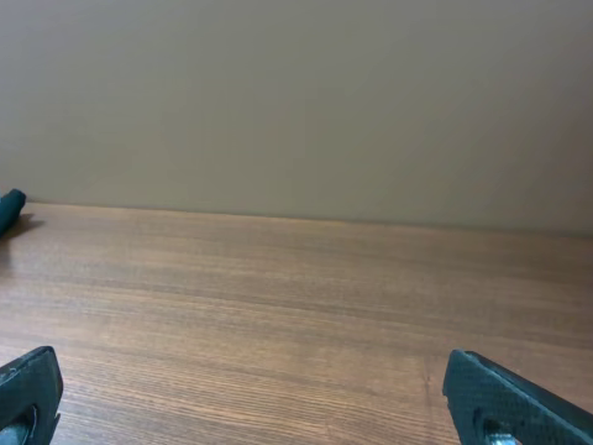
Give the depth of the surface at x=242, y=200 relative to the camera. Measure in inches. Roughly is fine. Roughly 25in.
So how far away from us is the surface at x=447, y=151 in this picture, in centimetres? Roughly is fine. Roughly 57cm.
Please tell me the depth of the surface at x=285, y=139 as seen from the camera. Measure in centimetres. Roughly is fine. Roughly 59cm.
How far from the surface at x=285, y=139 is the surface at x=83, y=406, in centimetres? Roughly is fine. Roughly 42cm.
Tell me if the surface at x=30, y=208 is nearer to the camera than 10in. No.
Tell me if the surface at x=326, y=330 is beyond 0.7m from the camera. No.
